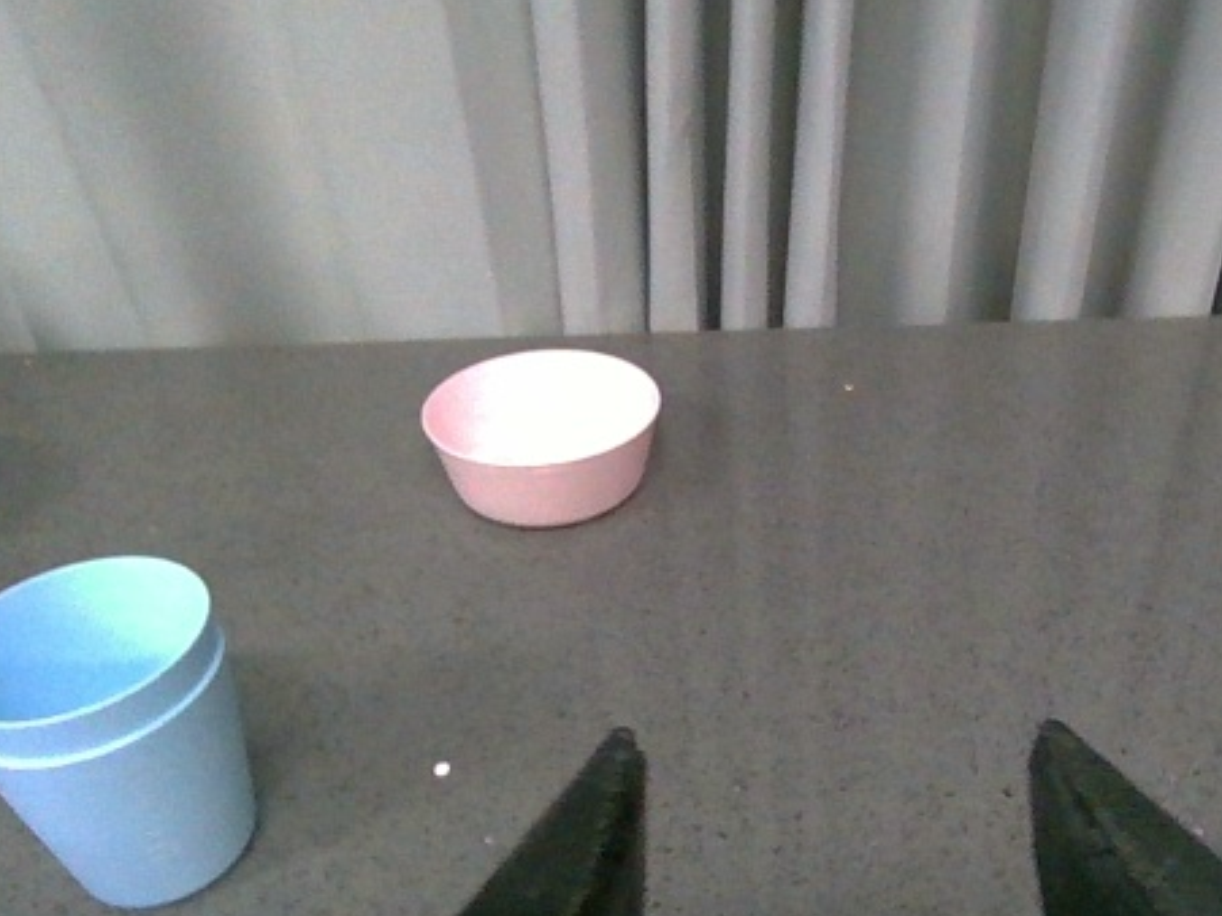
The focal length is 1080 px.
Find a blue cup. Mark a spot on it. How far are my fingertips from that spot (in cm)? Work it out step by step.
Where the fingertips would meet: at (830, 754), depth ≈ 10.0 cm
Blue cup: at (144, 771), depth ≈ 31.6 cm
Forward = object depth − fingertip depth = 31.6 − 10.0 = 21.6 cm
Right of the fingertips ≈ -18.5 cm
Down from the fingertips ≈ 5.4 cm
Total distance = √(forward² + right² + down²) = √(21.6² + (-18.5)² + 5.4²) = 28.9 cm
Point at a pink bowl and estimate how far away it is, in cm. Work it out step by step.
Position in the image: (543, 432)
Opposite edges: (429, 439), (648, 439)
Size in pixels = 648 − 429 = 219 px
Real size ≈ 11.2 cm
Depth = focal length × real size / size in pixels = 1080 × 11.2 / 219 = 55.2 cm
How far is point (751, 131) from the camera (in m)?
0.65
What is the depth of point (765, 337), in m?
0.72
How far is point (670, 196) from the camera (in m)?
0.67
